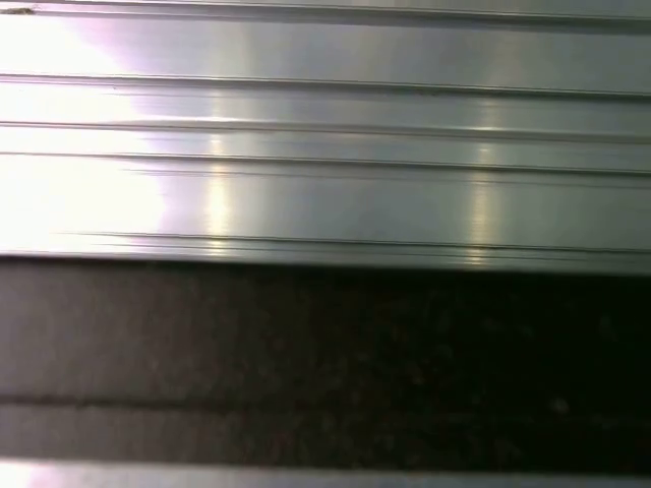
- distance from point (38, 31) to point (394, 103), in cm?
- Just about 18.7 cm.
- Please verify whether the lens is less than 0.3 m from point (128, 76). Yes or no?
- Yes.
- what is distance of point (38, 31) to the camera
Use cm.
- Somewhere near 20.6 cm.
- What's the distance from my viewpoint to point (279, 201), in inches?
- The camera is 8.1 in from point (279, 201).
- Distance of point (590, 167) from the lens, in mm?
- 199 mm.
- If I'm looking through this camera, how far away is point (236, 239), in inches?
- It's roughly 7.9 in from the lens.
